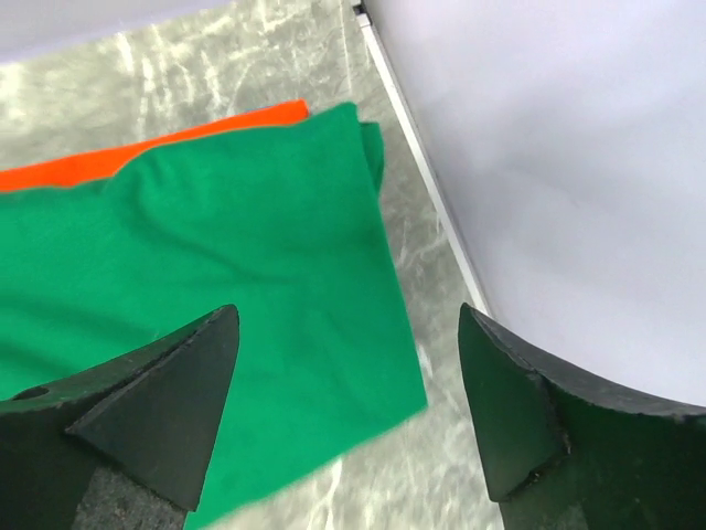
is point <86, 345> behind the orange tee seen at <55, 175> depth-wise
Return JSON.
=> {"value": false}
